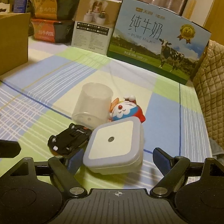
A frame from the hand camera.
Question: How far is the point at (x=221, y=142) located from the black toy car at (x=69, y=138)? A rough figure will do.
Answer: roughly 71 centimetres

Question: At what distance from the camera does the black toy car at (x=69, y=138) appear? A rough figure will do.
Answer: Its depth is about 16 centimetres.

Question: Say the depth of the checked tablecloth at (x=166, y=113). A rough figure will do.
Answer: It's 28 centimetres away.

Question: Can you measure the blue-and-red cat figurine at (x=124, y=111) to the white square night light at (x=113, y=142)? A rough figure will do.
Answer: roughly 5 centimetres

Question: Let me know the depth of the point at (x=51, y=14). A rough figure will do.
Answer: Depth: 35 centimetres.

